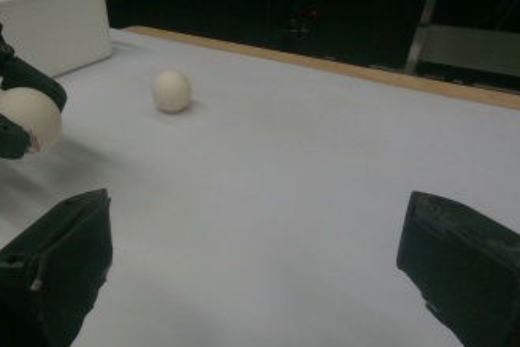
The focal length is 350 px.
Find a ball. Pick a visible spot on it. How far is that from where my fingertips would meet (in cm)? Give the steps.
Where the fingertips would meet: pixel (247, 209), depth ~ 11.2 cm
Ball: pixel (22, 103), depth ~ 19.9 cm
Forward = object depth - fingertip depth = 19.9 - 11.2 = 8.7 cm
Right of the fingertips ~ -12.3 cm
Down from the fingertips ~ -5.6 cm
Distance = sqrt(forward**2 + right**2 + down**2) = sqrt(8.7**2 + (-12.3)**2 + (-5.6)**2) = 16.1 cm
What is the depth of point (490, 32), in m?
1.394
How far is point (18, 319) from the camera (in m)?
0.063
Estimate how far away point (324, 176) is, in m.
0.264
